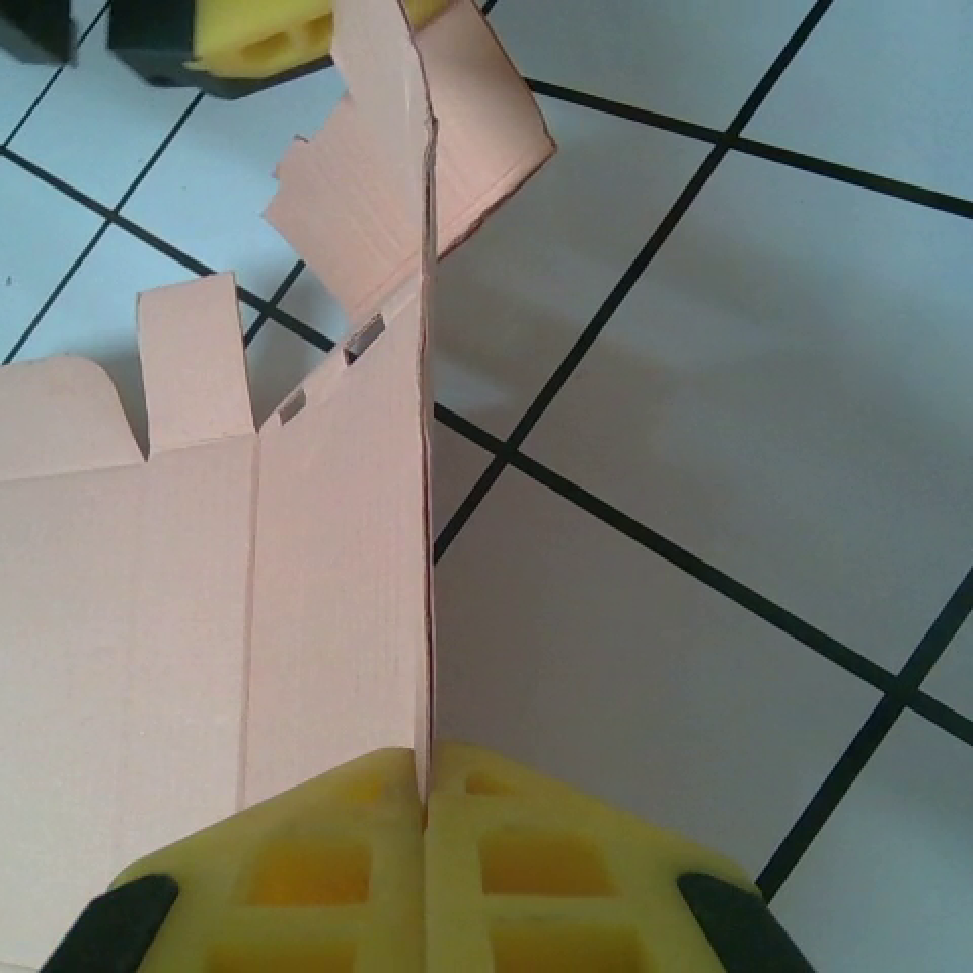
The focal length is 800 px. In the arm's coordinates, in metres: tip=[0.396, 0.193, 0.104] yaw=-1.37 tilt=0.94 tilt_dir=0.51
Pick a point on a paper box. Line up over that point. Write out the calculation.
Paper box: pixel (102, 643)
Going straight down, the gripper lands at: (586, 813)
Gap right in the picture ≈ -0.136 m
Gap up in the picture ≈ 0.050 m
Picture right, in the arm's axes = (cos(yaw), sin(yaw)) = (cos(-1.37), sin(-1.37)) = (0.199, -0.980)
Picture up, in the arm's axes = (-sin(yaw), cos(yaw)) = (0.980, 0.199)
Move = gap right × picture right + gap up × picture up = -0.136 × (0.199, -0.980) + 0.050 × (0.980, 0.199) = (0.022, 0.143) m
New position = tip + move = (0.396, 0.193) + (0.022, 0.143) = (0.418, 0.336) m
Length of the move = √(0.022² + 0.143²) = 0.145 m
Lined up already (within 0.02 m)? 0.145 ≥ 0.02, so no
